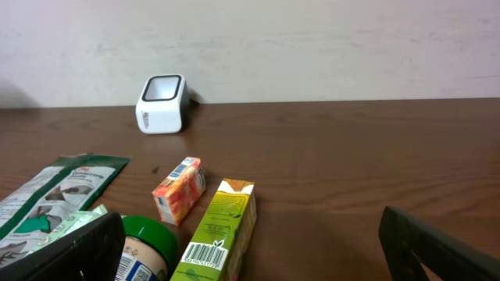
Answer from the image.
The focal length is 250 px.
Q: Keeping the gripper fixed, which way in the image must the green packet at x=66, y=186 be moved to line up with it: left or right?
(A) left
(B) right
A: (B) right
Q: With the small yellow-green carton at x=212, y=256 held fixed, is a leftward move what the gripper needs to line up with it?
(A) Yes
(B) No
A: (A) Yes
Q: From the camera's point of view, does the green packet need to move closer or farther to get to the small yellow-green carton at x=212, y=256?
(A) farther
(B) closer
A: (B) closer
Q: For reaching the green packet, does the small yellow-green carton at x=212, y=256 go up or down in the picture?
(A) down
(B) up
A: (B) up
